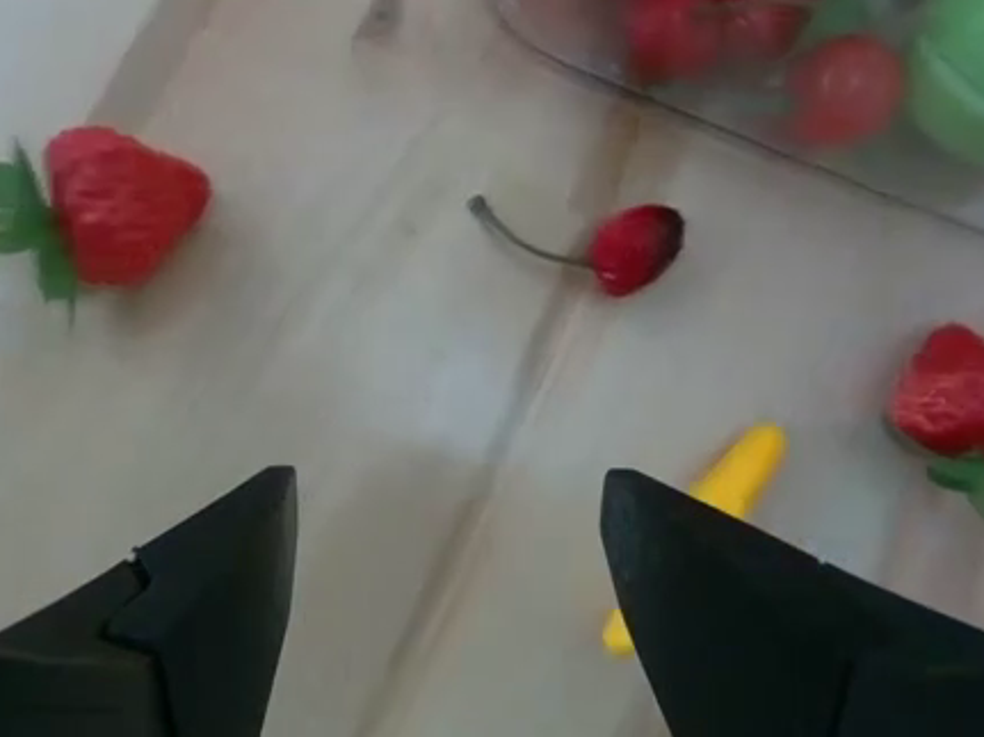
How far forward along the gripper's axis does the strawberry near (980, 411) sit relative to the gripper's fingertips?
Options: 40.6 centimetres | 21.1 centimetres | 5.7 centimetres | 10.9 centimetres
5.7 centimetres
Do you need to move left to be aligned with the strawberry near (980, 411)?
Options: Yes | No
No
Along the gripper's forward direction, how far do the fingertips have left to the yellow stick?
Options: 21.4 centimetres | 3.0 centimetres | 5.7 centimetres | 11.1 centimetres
5.7 centimetres
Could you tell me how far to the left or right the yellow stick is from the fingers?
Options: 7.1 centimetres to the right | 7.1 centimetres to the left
7.1 centimetres to the right
